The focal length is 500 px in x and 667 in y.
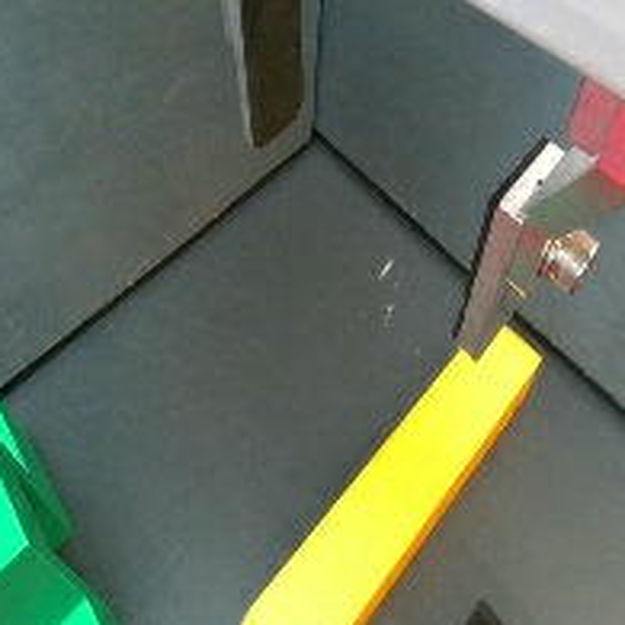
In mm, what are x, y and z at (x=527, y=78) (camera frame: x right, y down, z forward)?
(132, -108, 301)

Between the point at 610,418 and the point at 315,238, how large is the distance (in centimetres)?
22.6

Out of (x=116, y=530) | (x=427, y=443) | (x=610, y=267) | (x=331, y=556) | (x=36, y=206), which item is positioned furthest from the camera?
(x=36, y=206)

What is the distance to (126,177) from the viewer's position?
1.184ft

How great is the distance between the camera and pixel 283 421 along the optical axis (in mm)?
321

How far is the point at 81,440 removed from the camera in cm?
31.9

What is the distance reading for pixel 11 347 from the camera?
13.09 inches

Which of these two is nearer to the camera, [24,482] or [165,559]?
[24,482]

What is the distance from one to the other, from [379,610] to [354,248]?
0.20 m

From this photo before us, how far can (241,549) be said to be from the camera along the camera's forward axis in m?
0.28

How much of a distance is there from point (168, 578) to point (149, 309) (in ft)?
0.48

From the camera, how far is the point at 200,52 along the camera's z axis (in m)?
0.38

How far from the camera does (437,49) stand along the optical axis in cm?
33.7

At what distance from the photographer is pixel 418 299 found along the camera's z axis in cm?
36.3

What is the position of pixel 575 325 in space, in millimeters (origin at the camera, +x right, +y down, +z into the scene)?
(175, 6, 326)

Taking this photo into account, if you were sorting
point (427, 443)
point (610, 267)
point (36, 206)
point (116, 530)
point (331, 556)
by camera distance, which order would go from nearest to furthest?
1. point (331, 556)
2. point (427, 443)
3. point (116, 530)
4. point (610, 267)
5. point (36, 206)

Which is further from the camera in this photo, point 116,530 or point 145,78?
point 145,78

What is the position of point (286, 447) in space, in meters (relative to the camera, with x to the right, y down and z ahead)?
(-0.016, 0.063, 0.313)

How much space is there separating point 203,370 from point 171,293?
0.06 m

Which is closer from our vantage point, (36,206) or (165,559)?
(165,559)

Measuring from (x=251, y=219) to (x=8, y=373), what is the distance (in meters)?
0.19

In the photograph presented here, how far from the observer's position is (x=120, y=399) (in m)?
0.33
